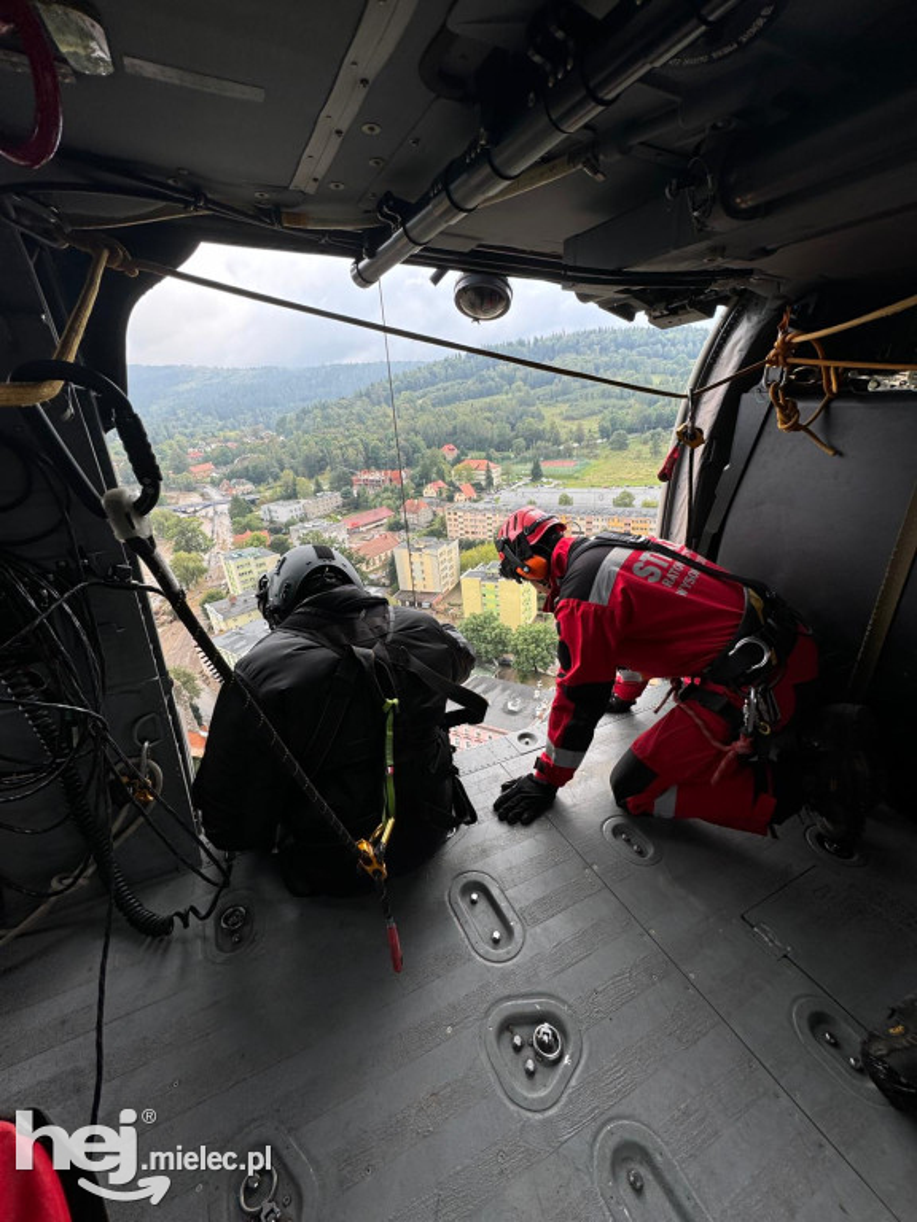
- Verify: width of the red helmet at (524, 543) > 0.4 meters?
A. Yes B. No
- B. No
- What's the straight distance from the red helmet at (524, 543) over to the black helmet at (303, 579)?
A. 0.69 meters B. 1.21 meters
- A. 0.69 meters
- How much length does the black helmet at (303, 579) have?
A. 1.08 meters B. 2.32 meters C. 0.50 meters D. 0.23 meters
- D. 0.23 meters
